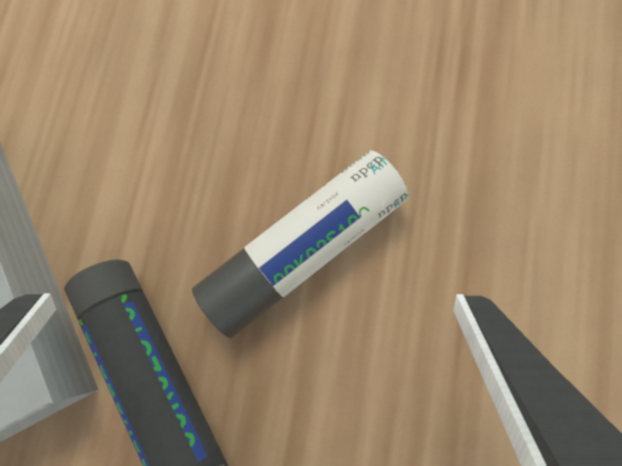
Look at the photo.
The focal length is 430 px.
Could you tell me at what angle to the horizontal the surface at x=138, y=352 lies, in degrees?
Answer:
29°
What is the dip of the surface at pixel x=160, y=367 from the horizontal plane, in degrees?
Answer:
52°
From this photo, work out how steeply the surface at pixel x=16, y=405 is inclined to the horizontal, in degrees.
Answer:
0°
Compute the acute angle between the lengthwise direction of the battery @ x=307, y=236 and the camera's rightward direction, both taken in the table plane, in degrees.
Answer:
38°
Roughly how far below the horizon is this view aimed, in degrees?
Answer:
78°
